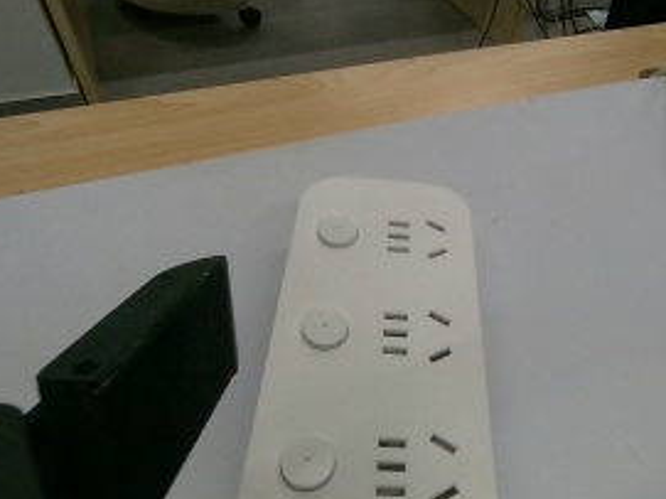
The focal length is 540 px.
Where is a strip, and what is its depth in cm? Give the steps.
Pixel: (374, 360)
Endpoints: (269, 360), (482, 360)
Span in pixels = 482 - 269 = 213 px
True span ~ 6.6 cm
Depth = focal length * true span / span in pixels = 540 * 6.6 / 213 = 16.7 cm
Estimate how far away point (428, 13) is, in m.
1.788
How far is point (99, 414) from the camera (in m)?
0.061
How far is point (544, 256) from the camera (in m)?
0.242
